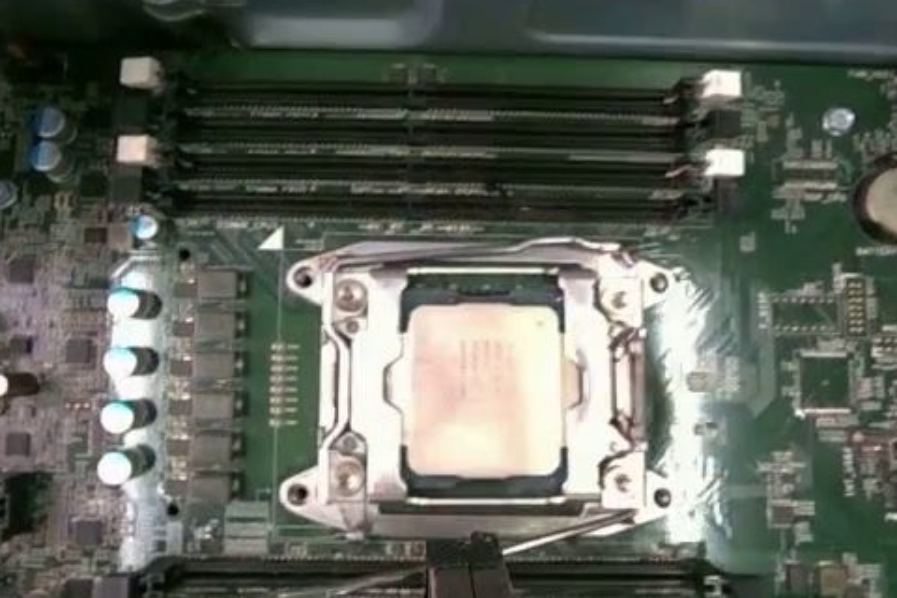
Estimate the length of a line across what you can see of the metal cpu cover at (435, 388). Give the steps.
Actual span ≈ 8.2 cm
Edge pixels: (320, 388), (641, 388)
Span in the image = 641 − 320 = 321 px
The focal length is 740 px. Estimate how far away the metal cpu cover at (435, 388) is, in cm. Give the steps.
Depth = focal length × actual span / span in the image = 740 × 8.2 / 321 = 18.9 cm
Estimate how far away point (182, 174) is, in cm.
19.3
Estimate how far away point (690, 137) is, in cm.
19.2
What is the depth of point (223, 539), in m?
0.189
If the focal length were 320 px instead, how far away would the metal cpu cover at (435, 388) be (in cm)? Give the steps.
Depth = focal length × actual span / span in the image = 320 × 8.2 / 321 = 8.2 cm
